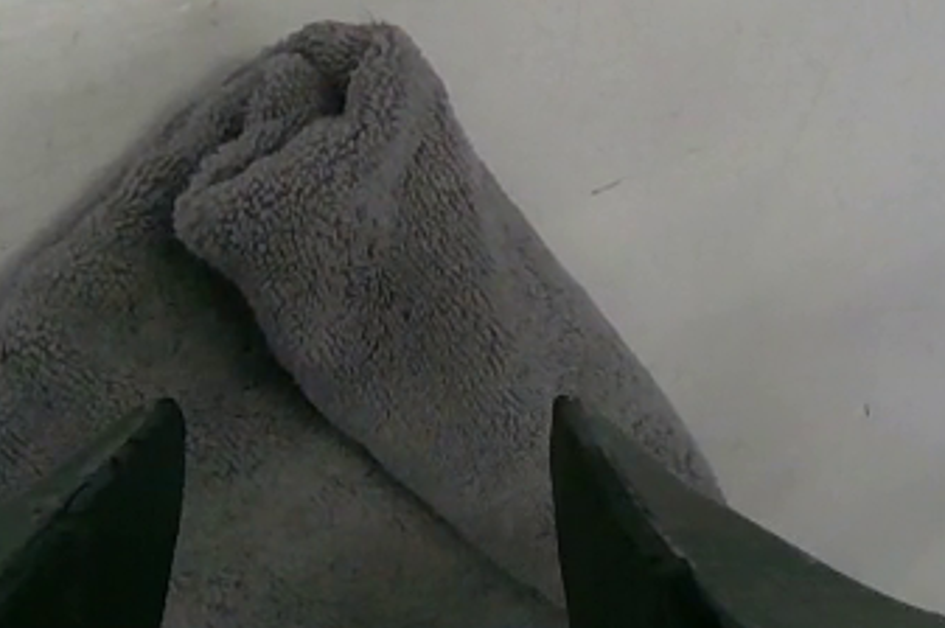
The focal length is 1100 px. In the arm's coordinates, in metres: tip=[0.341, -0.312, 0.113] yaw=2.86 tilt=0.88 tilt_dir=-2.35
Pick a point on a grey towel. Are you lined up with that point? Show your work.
Grey towel: pixel (304, 264)
Where the gripper would land, going straight down: (178, 319)
Error right in the image ≈ 0.017 m
Error up in the image ≈ 0.012 m
Image right, in the arm's axes = (cos(yaw), sin(yaw)) = (cos(2.86), sin(2.86)) = (-0.961, 0.278)
Image up, in the arm's axes = (-sin(yaw), cos(yaw)) = (-0.278, -0.961)
Move = error right × image right + error up × image up = 0.017 × (-0.961, 0.278) + 0.012 × (-0.278, -0.961) = (-0.020, -0.007) m
Target = tip + move = (0.341, -0.312) + (-0.020, -0.007) = (0.321, -0.319) m
Distance to move = √((-0.020)² + (-0.007)²) = 0.021 m
Lined up (within 0.02 m)? 0.021 ≥ 0.02, so no
